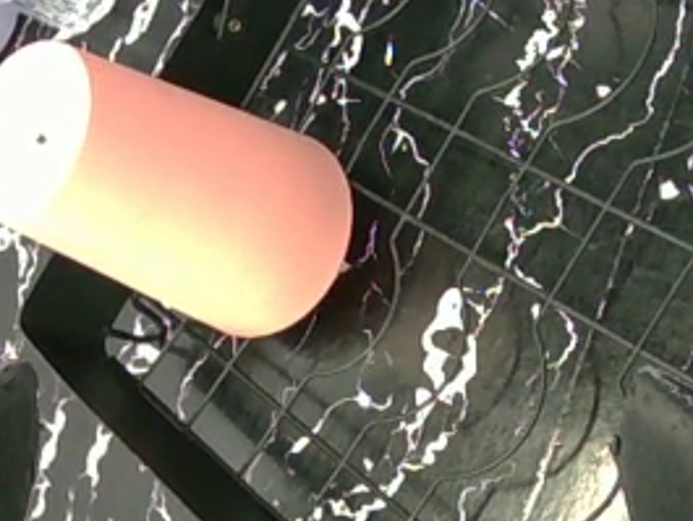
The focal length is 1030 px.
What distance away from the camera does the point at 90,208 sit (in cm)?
31.6

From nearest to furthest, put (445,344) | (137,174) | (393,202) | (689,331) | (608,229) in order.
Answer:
(137,174)
(689,331)
(608,229)
(445,344)
(393,202)

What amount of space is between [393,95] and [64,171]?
0.17 m

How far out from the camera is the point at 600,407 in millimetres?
354

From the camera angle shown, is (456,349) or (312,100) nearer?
(456,349)

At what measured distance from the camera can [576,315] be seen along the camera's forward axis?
366mm

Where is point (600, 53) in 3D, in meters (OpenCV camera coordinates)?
(0.096, -0.078, 0.389)

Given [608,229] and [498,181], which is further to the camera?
[498,181]

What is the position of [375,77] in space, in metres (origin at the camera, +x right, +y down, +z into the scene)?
(0.012, -0.080, 0.447)

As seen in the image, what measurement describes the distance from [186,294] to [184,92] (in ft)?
0.24

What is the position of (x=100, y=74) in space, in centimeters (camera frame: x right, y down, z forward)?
(-7.7, -5.8, 31.9)

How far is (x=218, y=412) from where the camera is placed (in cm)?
44.6

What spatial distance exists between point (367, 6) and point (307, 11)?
3.4 cm

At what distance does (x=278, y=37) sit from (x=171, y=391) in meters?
0.17

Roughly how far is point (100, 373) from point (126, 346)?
0.182 feet

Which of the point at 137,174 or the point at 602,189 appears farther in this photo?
the point at 602,189

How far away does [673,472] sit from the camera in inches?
4.89

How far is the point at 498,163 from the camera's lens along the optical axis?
1.315 feet

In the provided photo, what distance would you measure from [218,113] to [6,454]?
0.24 meters

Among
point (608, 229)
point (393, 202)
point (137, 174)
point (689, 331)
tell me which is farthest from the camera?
point (393, 202)

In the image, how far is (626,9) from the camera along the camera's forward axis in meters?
0.39

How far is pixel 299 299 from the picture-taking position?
391 mm

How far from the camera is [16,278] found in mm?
548
